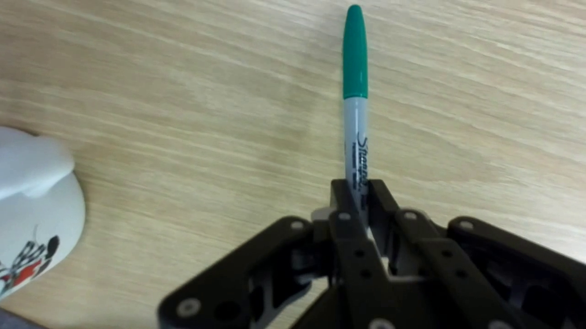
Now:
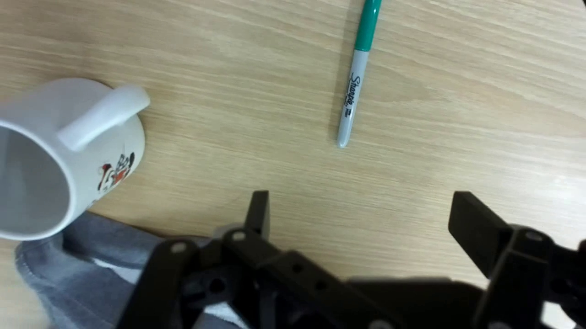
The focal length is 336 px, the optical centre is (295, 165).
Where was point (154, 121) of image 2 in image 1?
[101, 190]
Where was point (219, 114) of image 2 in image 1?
[190, 184]
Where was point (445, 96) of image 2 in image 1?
[518, 177]
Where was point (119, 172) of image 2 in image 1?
[21, 268]
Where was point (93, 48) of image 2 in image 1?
[27, 89]
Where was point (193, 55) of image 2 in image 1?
[160, 104]
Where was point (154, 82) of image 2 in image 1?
[104, 138]
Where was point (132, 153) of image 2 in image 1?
[53, 238]
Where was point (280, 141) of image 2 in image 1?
hidden
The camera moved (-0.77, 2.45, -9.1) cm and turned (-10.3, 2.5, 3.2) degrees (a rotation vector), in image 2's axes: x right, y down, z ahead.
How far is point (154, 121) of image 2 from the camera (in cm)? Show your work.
Match in image 1: (101, 190)
Lens distortion: small
Without the rotation = (101, 190) rotated by (10.3, -2.5, -3.2) degrees = (81, 141)
Parallax in x = 81 - 154 = -73 px
Pixels from centre = 81 - 295 = -214 px
Depth = (focal length * move right - pixels from centre * move ahead) / parallax = (336 * (-0.77) - (-214) * (-9.1)) / (-73) = (-258.72 - 1947.4) / (-73) = -2206.12 / (-73) = 30.2 cm
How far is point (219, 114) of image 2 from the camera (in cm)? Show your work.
Match in image 1: (190, 184)
Lens distortion: small
Without the rotation = (190, 184) rotated by (10.3, -2.5, -3.2) degrees = (173, 130)
Parallax in x = 173 - 219 = -46 px
Pixels from centre = 173 - 295 = -122 px
Depth = (focal length * move right - pixels from centre * move ahead) / parallax = (336 * (-0.77) - (-122) * (-9.1)) / (-46) = (-258.72 - 1110.2) / (-46) = -1368.92 / (-46) = 29.8 cm
